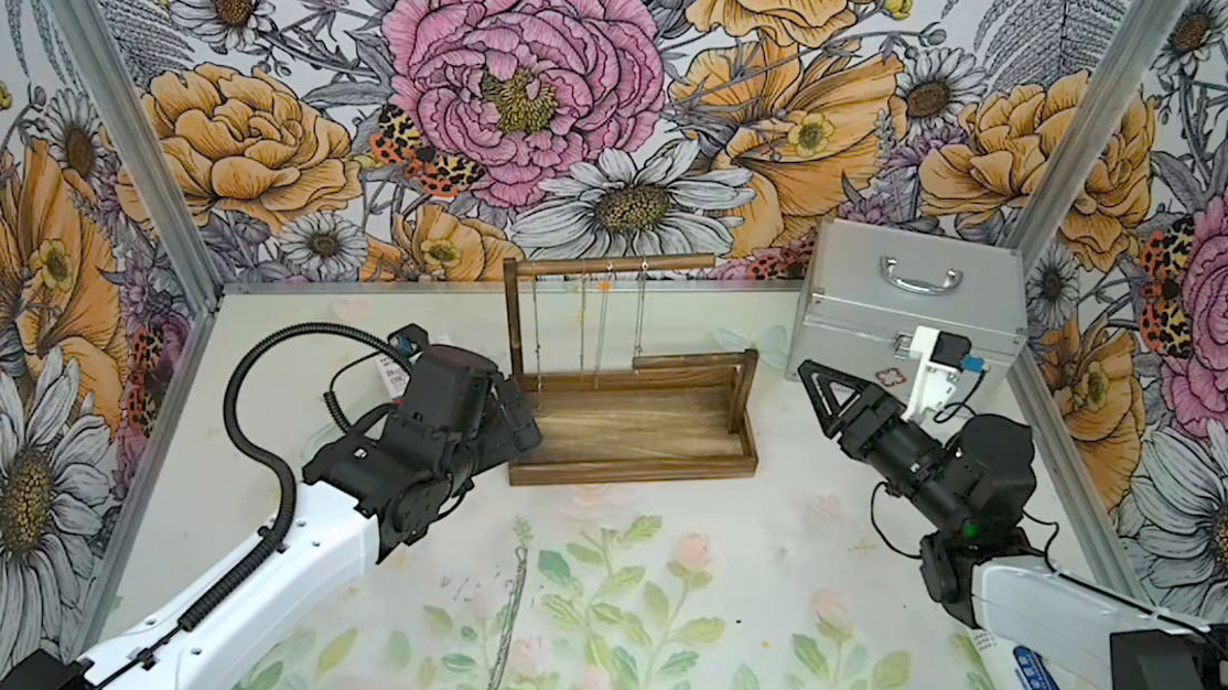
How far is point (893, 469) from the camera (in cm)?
76.2
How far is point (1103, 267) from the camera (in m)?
1.055
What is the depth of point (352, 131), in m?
1.074
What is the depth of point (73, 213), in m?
0.953
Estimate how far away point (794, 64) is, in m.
1.008
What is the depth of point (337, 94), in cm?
103.2
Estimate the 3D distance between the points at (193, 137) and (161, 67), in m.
0.100
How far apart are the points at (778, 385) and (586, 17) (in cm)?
53.0
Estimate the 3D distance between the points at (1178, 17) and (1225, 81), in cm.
11.4
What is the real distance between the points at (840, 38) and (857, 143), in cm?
15.4
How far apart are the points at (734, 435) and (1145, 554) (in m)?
0.495
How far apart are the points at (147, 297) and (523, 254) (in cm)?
51.5
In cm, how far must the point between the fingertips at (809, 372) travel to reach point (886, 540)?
17.8
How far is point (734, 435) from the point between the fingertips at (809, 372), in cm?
23.8
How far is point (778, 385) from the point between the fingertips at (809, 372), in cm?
29.1
